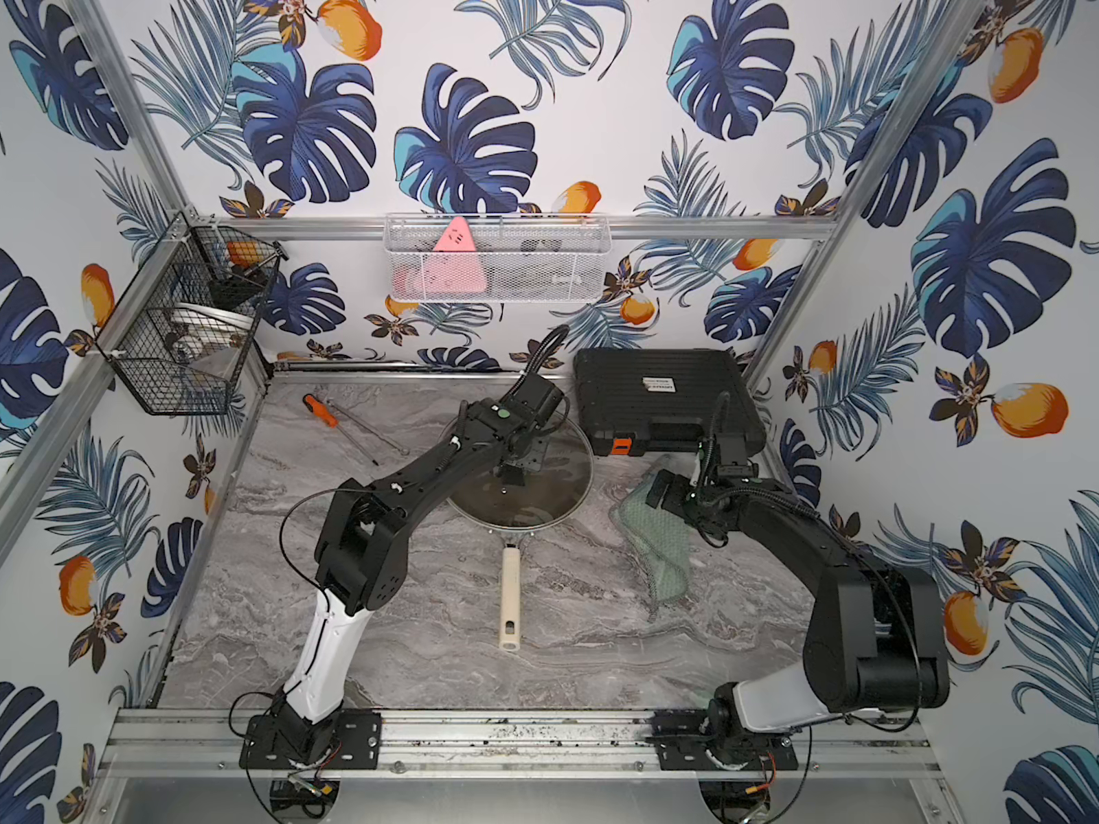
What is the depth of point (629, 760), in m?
0.752
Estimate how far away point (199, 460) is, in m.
1.023
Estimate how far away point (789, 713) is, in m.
0.561
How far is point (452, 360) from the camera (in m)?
1.264
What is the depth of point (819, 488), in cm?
102.3
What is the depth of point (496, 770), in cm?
74.5
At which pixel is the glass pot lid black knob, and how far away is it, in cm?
(554, 488), 100.0 cm
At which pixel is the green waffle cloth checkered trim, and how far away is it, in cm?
(662, 542), 94.4 cm
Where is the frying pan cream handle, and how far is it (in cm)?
(510, 580), 81.3 cm
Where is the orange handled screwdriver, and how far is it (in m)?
(310, 402), 1.160 m
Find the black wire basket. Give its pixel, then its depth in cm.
(178, 340), 85.1 cm
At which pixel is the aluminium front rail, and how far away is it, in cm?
(142, 739), 77.5 cm
